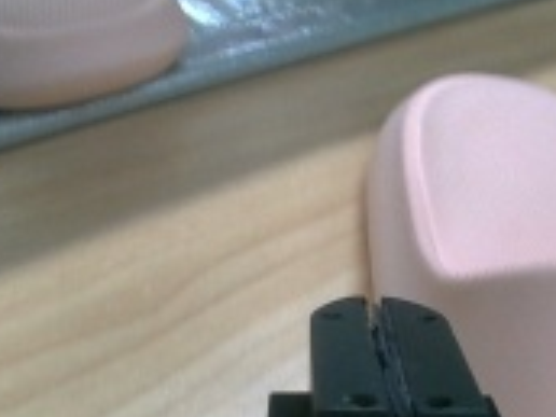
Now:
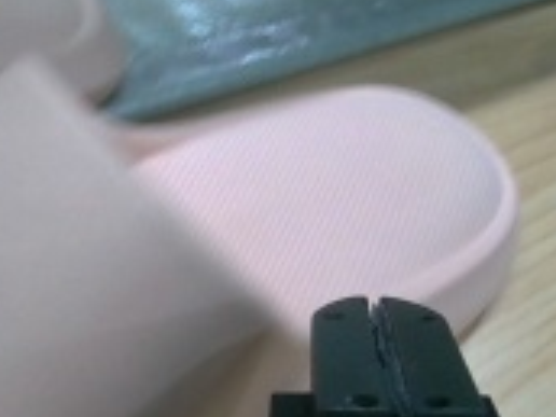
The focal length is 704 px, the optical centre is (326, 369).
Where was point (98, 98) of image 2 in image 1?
[161, 65]
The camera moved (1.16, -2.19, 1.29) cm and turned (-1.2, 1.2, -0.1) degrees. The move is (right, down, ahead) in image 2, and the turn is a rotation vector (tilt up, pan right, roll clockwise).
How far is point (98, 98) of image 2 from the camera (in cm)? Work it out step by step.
In image 1: (161, 65)
Lens distortion: small
With the camera's turn undone = (161, 65) rotated by (1.2, -1.2, 0.1) degrees = (144, 45)
Shift in y = 45 - 98 = -53 px
Pixels from centre = 45 - 369 = -324 px
Depth = (focal length * move down - pixels from centre * move ahead) / shift = (704 * (-2.19) - (-324) * 1.29) / (-53) = (-1541.76 - (-417.96)) / (-53) = -1123.8 / (-53) = 21.2 cm
